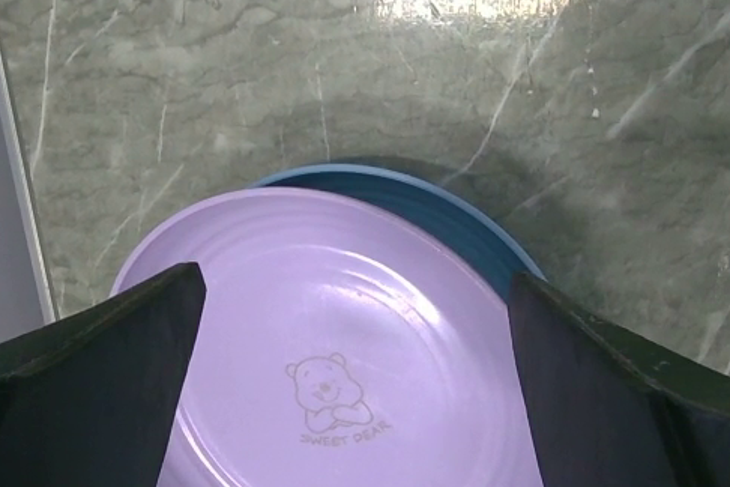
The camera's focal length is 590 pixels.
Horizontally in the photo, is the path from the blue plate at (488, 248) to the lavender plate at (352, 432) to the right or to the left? left
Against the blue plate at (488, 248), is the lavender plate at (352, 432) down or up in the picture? down
